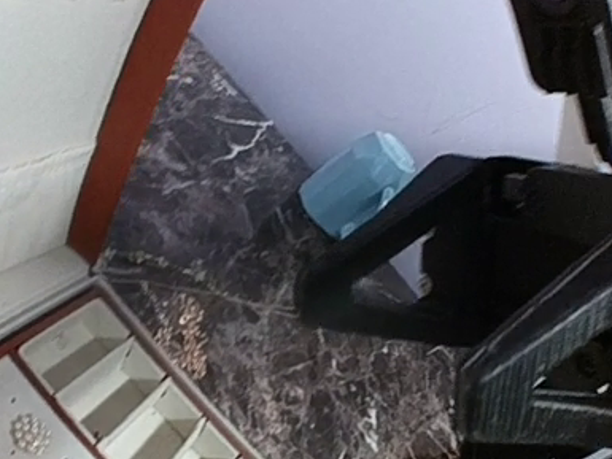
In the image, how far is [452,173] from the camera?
172mm

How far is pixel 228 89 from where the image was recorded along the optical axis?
642 mm

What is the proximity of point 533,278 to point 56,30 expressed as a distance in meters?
0.175

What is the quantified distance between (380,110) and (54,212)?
0.540 m

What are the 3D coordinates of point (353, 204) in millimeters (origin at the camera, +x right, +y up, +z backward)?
(50, 26, -566)

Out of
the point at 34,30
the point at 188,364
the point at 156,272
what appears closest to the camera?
the point at 34,30

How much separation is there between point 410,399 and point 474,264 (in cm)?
35.2

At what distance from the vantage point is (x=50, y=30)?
154 millimetres

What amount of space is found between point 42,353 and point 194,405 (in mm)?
74

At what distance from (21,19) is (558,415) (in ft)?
0.572

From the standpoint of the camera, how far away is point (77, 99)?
7.50 inches

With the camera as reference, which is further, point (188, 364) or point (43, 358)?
point (188, 364)

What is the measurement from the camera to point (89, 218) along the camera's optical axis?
0.770 feet

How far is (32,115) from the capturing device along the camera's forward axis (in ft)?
0.565

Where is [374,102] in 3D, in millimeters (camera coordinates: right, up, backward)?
(89, 166, -697)

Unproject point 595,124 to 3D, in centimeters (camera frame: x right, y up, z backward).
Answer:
(8.9, 3.4, -15.1)

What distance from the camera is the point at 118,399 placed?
0.747 feet

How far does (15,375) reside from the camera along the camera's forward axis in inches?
7.05

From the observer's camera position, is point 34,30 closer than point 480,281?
Yes

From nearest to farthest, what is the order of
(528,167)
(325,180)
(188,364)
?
(528,167) → (188,364) → (325,180)

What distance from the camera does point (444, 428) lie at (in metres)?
0.505

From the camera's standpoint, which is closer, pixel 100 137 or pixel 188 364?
pixel 100 137

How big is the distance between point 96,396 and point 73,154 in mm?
104
